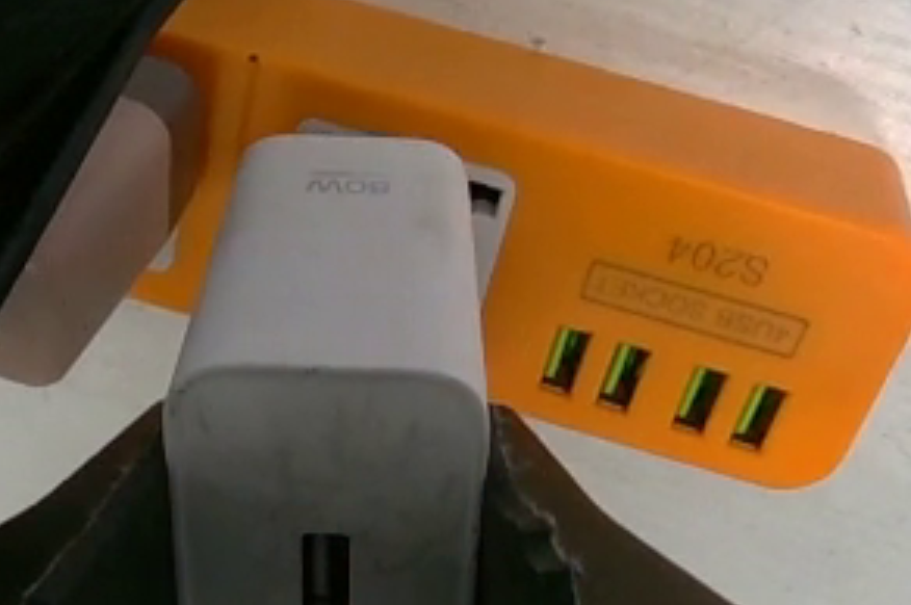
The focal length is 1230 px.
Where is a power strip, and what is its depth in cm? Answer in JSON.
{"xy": [703, 266], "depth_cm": 17.8}
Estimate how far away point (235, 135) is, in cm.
18.1
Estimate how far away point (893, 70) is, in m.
0.189
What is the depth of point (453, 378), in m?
0.118
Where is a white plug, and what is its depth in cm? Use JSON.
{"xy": [329, 413], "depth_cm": 11.8}
